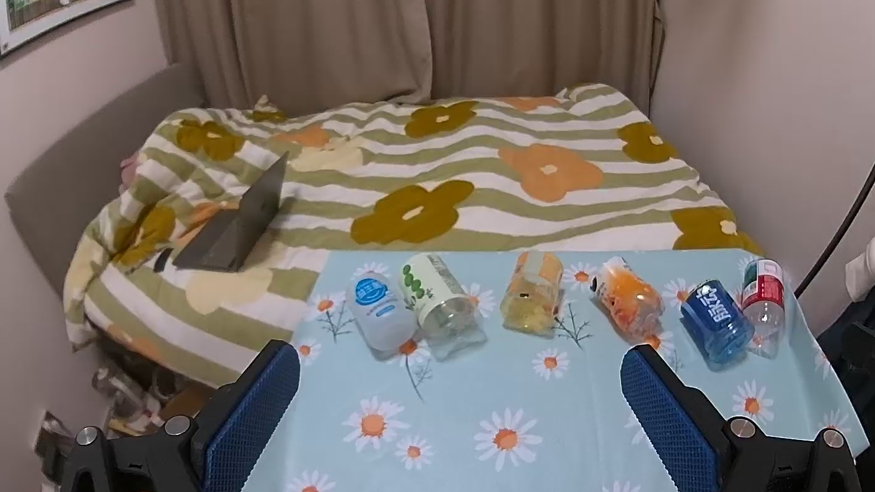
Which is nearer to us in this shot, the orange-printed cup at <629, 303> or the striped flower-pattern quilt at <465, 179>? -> The orange-printed cup.
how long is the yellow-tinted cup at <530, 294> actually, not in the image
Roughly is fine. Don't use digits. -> Nine centimetres.
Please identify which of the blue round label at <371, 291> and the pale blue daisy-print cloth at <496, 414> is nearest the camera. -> The pale blue daisy-print cloth.
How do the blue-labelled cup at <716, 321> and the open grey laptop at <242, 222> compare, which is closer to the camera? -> The blue-labelled cup.
